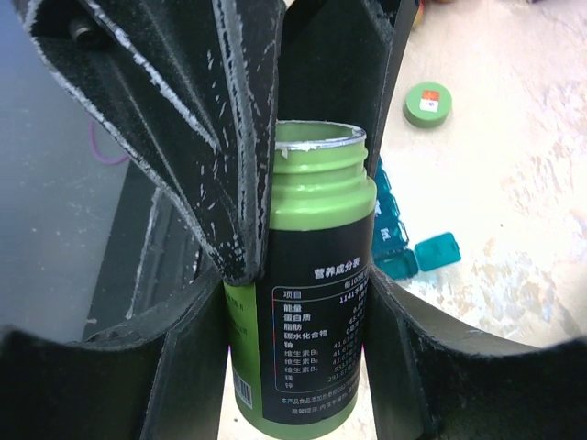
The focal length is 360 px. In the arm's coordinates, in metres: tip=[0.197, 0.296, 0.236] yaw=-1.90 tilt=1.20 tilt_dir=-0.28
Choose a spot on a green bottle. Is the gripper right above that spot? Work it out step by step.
Green bottle: at (296, 329)
Going straight down, the gripper lands at: (297, 269)
Gap right in the image ≈ 0.006 m
Gap up in the image ≈ -0.026 m
Image right, in the arm's axes = (cos(yaw), sin(yaw)) = (cos(-1.90), sin(-1.90)) = (-0.323, -0.946)
Image up, in the arm's axes = (-sin(yaw), cos(yaw)) = (0.946, -0.323)
Move = gap right × image right + gap up × image up = 0.006 × (-0.323, -0.946) + (-0.026) × (0.946, -0.323) = (-0.027, 0.003) m
Goal = tip + move = (0.197, 0.296) + (-0.027, 0.003) = (0.170, 0.299) m
Distance to move = √((-0.027)² + 0.003²) = 0.027 m
Lined up (within 0.02 m)? 0.027 ≥ 0.02, so no
